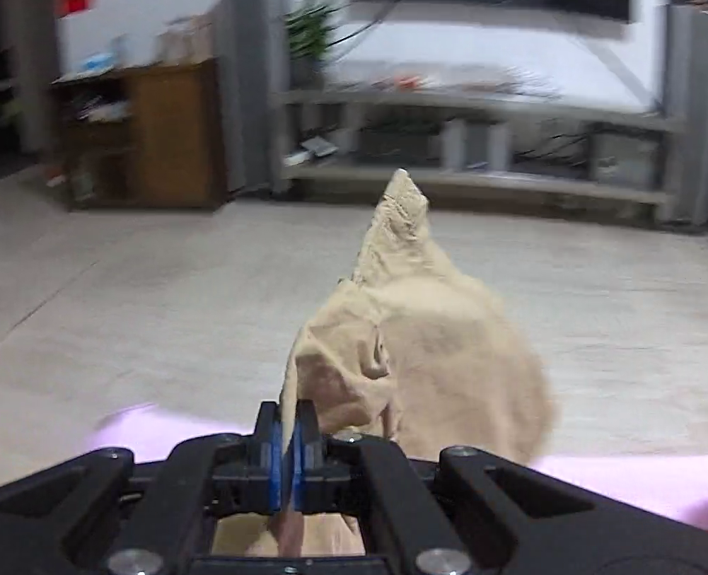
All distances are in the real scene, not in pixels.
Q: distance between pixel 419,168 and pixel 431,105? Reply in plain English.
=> A straight line from pixel 419,168 to pixel 431,105 would be 0.30 metres long.
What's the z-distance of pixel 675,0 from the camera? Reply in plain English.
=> Along the camera's viewing axis, pixel 675,0 is 1.71 metres out.
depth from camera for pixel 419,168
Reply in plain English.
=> The camera is separated from pixel 419,168 by 2.03 metres.
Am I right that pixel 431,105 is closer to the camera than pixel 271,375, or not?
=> no
